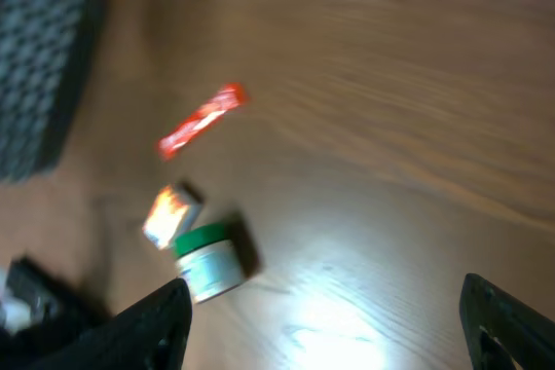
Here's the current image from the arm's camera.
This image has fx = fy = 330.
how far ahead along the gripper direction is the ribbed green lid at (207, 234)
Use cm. 26.9 cm
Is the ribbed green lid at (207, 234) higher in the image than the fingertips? yes
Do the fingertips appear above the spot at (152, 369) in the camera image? yes
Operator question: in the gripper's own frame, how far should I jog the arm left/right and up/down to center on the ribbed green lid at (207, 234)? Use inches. left 5.4 in, down 6.0 in
